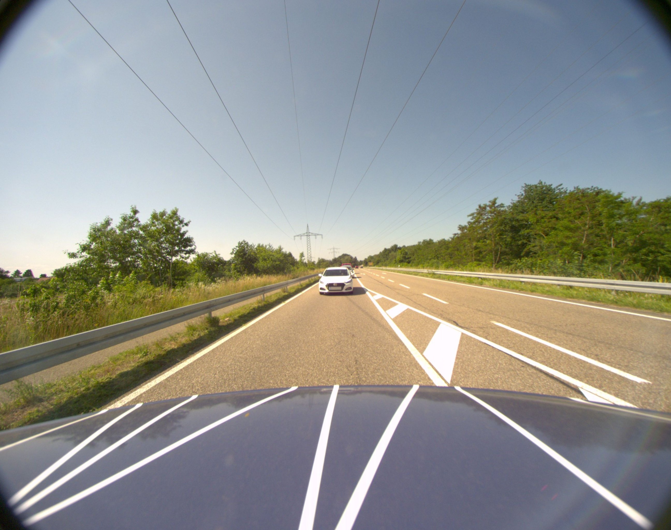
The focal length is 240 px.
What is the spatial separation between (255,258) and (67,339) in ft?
65.7

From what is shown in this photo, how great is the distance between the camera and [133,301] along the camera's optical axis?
27.8ft

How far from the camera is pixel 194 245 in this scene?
827 inches

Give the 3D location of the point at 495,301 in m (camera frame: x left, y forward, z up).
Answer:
(-6.45, 9.58, -1.38)

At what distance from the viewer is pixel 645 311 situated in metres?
6.46

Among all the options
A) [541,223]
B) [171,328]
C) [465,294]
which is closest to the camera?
[171,328]

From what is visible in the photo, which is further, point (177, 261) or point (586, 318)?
point (177, 261)

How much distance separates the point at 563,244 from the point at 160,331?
2334cm

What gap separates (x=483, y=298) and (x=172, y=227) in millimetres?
22841

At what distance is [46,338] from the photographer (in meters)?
5.56

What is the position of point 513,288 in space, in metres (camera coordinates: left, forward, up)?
(-8.91, 11.86, -1.08)

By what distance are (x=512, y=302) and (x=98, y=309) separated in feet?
46.6

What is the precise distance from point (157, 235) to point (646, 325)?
2713cm

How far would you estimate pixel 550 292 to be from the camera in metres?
9.48

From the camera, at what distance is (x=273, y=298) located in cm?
1283

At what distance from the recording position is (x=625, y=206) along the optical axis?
1328 centimetres

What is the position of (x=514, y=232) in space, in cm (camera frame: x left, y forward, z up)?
(-2105, 2786, 421)

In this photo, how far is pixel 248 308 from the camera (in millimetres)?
9985

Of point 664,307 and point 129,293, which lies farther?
point 129,293

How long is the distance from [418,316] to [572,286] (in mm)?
6425

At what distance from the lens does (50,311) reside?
6130 millimetres

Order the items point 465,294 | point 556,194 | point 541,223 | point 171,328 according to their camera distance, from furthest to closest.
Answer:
point 556,194 → point 541,223 → point 465,294 → point 171,328

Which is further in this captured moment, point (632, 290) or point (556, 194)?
point (556, 194)
